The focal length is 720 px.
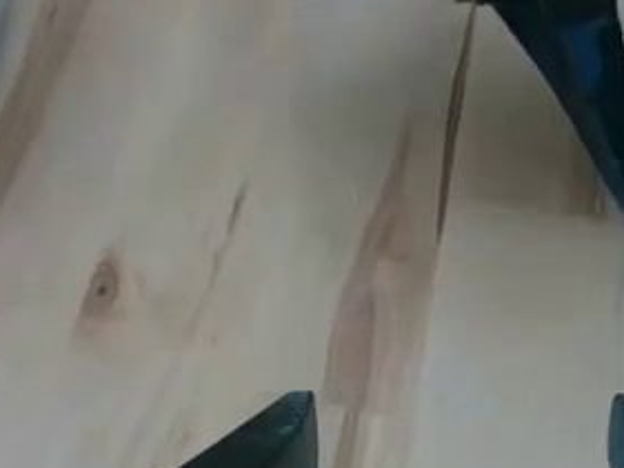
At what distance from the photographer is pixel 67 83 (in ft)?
0.74

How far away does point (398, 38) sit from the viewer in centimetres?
22.7

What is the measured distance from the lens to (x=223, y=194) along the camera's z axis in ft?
0.67

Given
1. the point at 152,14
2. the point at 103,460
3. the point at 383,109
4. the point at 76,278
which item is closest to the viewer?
the point at 103,460

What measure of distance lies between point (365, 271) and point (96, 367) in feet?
0.23

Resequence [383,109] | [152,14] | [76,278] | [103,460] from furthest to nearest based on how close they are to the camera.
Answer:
[152,14], [383,109], [76,278], [103,460]

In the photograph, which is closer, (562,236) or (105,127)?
(562,236)

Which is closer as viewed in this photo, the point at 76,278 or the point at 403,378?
the point at 403,378

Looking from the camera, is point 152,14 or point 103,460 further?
point 152,14

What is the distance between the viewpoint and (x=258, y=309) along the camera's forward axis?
18.4cm

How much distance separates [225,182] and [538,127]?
0.09m

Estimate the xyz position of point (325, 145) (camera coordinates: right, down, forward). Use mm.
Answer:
(5, -25, 208)

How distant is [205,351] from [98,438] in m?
0.03

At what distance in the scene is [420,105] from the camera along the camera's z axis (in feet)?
0.70

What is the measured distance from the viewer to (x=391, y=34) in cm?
22.8

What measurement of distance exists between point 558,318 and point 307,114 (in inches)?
3.65

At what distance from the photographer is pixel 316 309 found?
18.3cm

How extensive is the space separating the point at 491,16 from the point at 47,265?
0.494 feet

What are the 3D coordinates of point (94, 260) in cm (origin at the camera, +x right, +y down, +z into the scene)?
(-5.6, 0.7, 19.5)

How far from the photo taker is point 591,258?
0.602 feet

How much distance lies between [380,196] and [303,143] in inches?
1.11

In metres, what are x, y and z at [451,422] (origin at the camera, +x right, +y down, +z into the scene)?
(0.033, 0.045, 0.165)

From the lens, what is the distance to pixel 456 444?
0.16 metres
